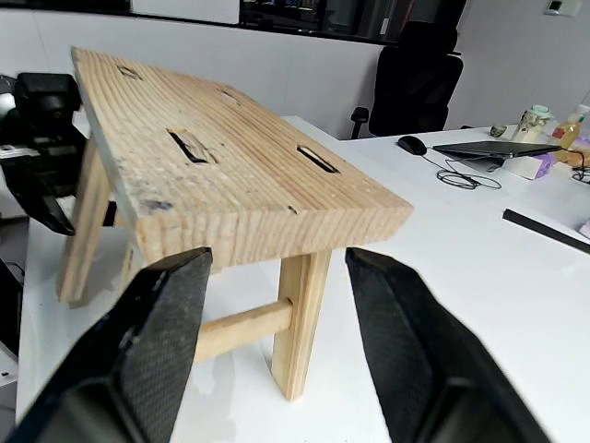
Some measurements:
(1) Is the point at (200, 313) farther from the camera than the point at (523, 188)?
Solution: nope
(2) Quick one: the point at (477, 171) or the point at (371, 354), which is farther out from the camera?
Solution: the point at (477, 171)
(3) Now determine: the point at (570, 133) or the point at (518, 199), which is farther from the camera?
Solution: the point at (570, 133)
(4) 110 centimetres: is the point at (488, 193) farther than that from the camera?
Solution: nope
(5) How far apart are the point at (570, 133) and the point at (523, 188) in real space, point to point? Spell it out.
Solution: forty centimetres
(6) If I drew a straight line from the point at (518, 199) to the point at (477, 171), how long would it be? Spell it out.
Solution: fourteen centimetres
